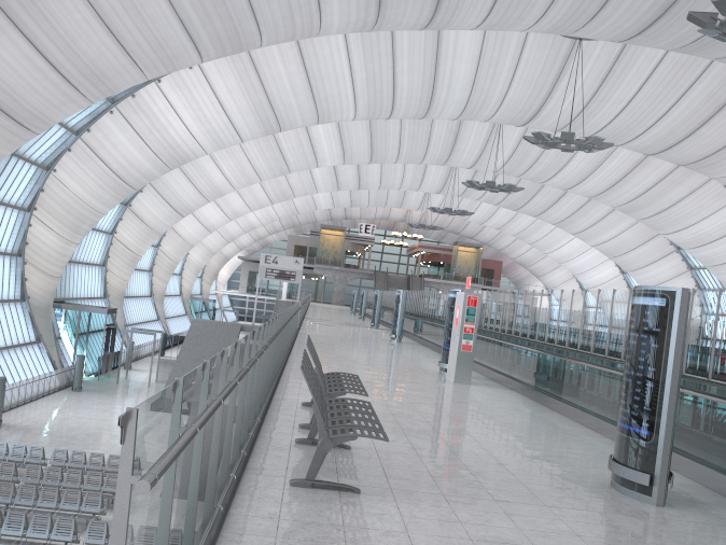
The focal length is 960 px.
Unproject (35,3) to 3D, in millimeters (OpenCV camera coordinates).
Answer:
(-9264, -7586, 27200)

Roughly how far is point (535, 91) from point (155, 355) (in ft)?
82.2

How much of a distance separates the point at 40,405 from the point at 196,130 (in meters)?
15.3

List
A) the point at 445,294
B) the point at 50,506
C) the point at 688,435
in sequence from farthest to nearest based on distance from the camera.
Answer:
1. the point at 445,294
2. the point at 50,506
3. the point at 688,435

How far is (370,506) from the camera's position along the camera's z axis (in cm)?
675

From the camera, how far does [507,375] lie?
19.9 meters

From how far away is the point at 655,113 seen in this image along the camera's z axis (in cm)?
4764

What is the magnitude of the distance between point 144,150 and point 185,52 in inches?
644

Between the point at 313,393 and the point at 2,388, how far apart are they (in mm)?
31691

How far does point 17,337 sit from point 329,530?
141ft

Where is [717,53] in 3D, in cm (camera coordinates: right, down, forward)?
(1305, -805, 3521)

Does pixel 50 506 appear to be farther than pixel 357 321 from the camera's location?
No

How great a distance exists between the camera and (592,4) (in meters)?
31.7

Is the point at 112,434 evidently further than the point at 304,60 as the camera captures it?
No

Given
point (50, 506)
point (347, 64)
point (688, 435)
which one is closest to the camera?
point (688, 435)

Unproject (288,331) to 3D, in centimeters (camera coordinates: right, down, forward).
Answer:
(-158, 124, 2015)

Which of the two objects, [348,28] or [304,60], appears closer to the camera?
[348,28]

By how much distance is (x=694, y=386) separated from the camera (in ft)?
44.0

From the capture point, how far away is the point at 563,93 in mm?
47232

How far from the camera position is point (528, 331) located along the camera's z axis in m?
25.1

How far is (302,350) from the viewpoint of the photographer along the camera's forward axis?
912 inches

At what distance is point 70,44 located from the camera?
94.8ft

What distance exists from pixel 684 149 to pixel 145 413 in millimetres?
51022
